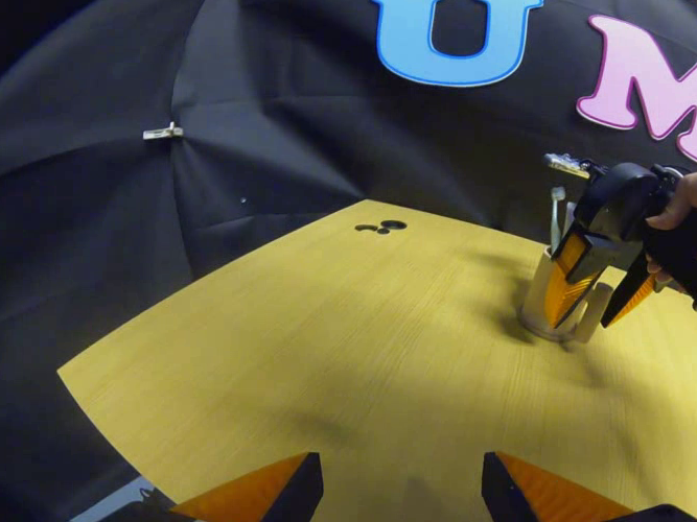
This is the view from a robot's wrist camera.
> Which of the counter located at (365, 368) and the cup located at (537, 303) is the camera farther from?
cup
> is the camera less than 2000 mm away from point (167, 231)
Yes.
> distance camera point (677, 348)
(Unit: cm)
30.5
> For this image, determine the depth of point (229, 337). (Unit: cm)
33.5
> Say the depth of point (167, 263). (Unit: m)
0.686
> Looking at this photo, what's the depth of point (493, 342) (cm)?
33.9
